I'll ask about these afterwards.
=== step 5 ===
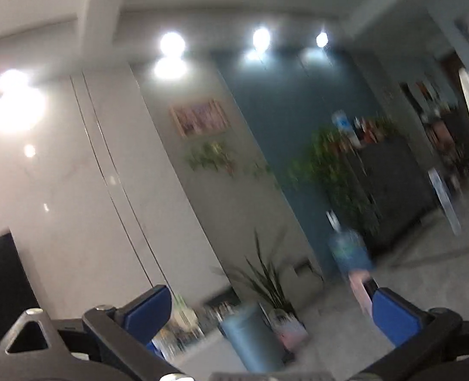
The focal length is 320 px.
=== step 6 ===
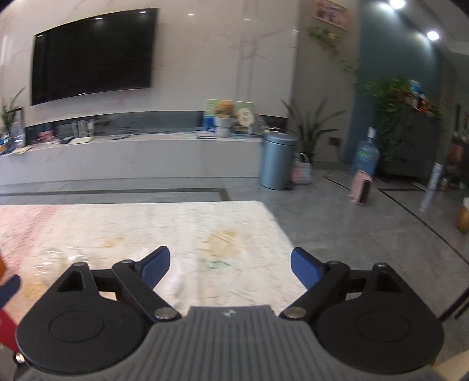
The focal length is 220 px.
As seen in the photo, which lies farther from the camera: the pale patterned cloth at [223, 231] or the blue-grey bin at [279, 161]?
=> The blue-grey bin.
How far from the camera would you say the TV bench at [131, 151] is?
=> About 4.7 feet.
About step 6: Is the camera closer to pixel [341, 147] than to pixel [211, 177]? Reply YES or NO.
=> NO.
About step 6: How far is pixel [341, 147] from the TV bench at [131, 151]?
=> About 6.4 feet.
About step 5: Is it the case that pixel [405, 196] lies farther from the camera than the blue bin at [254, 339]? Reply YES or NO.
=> YES.
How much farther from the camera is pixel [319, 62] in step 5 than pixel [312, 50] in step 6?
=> 5.7 feet.
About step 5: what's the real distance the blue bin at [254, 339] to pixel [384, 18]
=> About 12.1 feet.
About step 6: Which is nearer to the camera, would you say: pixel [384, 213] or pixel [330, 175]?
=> Pixel [384, 213].
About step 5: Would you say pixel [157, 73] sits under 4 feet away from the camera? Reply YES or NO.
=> NO.
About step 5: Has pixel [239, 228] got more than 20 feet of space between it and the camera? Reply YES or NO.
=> NO.
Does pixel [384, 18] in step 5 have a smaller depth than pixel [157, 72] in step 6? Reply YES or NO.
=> NO.
